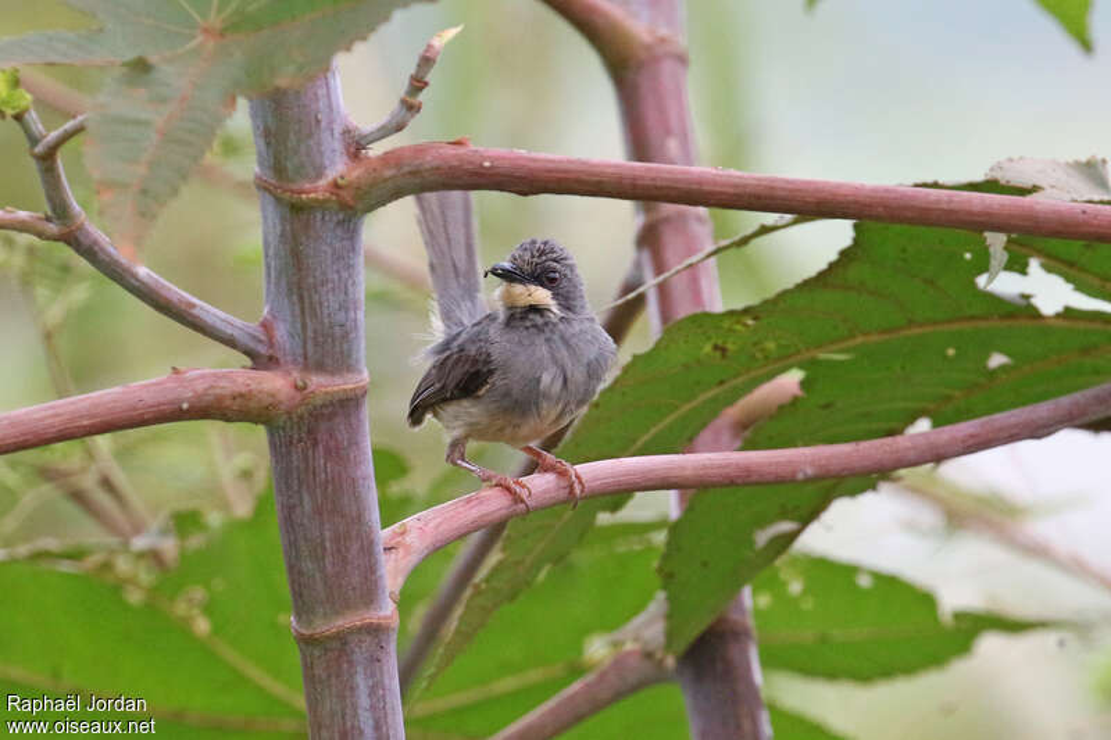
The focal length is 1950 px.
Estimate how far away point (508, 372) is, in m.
0.587
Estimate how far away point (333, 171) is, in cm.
36.0
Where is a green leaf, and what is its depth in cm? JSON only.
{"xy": [858, 622], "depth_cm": 55.6}
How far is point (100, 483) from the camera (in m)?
0.611
